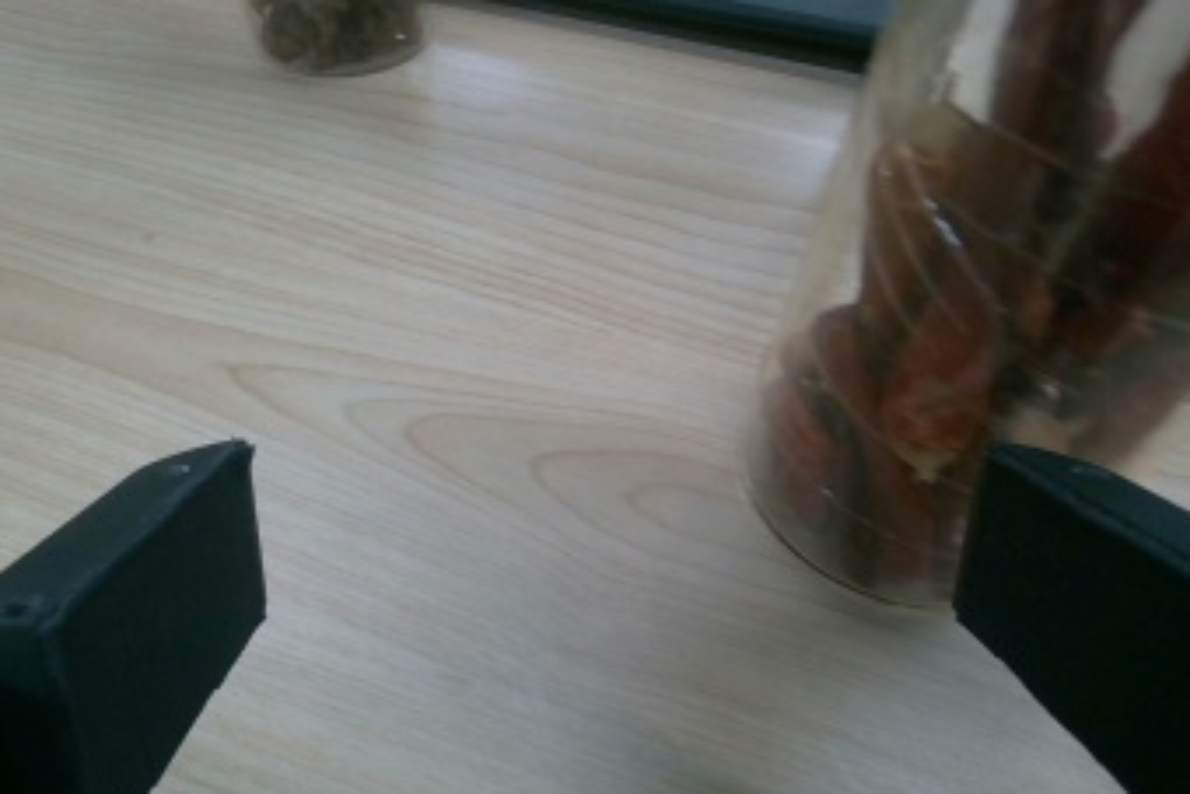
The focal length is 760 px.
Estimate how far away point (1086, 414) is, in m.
0.105
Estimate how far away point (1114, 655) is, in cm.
7.1
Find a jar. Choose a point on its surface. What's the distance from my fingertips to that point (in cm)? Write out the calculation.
Where the fingertips would meet: at (604, 463), depth ≈ 11.2 cm
Jar: at (330, 36), depth ≈ 25.1 cm
Ahead = object depth - fingertip depth = 25.1 - 11.2 = 13.9 cm
Right of the fingertips ≈ -8.0 cm
Down from the fingertips ≈ -13.3 cm
Total distance = sqrt(ahead^2 + right^2 + down^2) = sqrt(13.9^2 + (-8.0)^2 + (-13.3)^2) = 20.8 cm
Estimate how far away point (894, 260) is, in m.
0.106
